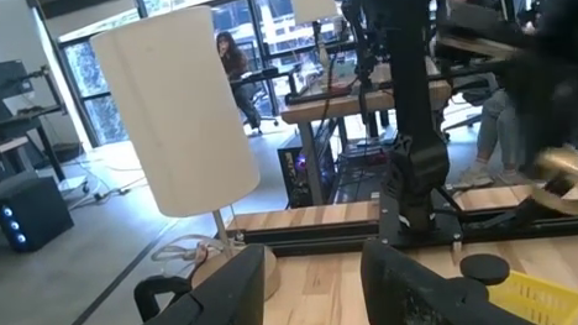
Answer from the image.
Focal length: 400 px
- left or right of the gripper, the yellow basket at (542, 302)?
- right
- Estimate how much forward motion is left before the fingertips draw level with the yellow basket.
- 266 millimeters
